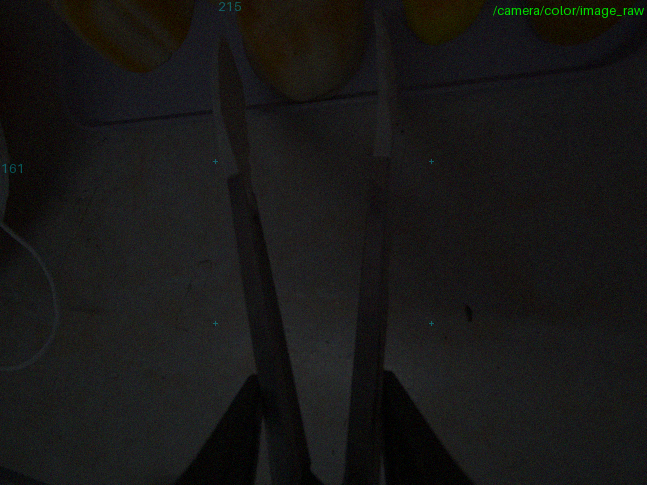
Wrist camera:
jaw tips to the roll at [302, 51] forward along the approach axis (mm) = 101
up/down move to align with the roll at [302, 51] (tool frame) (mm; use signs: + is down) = -104
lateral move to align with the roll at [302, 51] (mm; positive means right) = -5
